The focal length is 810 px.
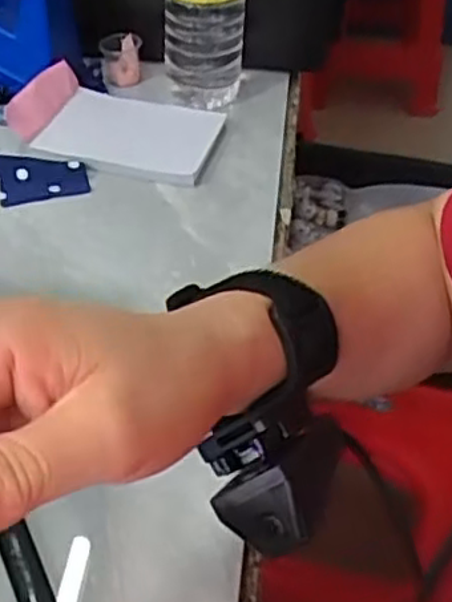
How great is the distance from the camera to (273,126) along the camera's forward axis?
0.658 m

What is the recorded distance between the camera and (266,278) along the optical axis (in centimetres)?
31.0

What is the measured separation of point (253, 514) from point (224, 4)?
440 millimetres

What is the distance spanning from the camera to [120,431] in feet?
0.703

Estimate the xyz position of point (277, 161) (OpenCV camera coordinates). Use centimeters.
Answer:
(4.0, -10.9, 62.3)

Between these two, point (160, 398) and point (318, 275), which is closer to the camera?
point (160, 398)

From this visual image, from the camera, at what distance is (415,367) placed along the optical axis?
0.384m

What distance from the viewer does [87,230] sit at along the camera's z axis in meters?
0.553

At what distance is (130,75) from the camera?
68.1 cm

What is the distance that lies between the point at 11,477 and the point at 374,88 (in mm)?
1807

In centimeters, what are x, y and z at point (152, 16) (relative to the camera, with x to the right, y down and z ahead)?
(-6.6, -25.3, 70.3)

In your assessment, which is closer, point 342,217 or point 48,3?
point 48,3

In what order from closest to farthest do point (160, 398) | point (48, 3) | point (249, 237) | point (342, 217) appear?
point (160, 398), point (249, 237), point (48, 3), point (342, 217)

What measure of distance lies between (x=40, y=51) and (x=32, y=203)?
0.151 meters

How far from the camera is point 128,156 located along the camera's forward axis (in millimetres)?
598

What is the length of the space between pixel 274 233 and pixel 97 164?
143 mm

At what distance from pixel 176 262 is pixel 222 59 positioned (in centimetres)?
22.2

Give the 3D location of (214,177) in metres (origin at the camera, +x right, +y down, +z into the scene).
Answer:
(-0.008, -0.092, 0.592)

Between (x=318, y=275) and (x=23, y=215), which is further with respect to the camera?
(x=23, y=215)

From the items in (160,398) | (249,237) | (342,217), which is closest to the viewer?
(160,398)

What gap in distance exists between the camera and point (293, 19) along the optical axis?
66.3cm

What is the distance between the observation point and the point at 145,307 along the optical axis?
50.3cm

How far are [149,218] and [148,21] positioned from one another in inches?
9.52
